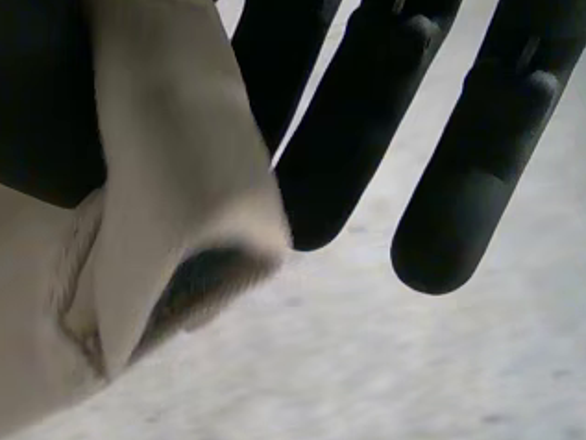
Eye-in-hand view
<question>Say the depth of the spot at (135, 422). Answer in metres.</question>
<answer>0.561 m</answer>
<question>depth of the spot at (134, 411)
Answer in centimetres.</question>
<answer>56.6 cm</answer>
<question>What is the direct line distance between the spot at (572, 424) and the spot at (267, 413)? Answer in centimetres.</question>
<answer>38.8 cm</answer>
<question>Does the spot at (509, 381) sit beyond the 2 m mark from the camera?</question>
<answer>no</answer>
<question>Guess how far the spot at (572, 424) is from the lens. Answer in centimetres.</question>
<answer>82.5 cm</answer>
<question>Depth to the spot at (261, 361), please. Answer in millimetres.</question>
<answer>648 mm</answer>
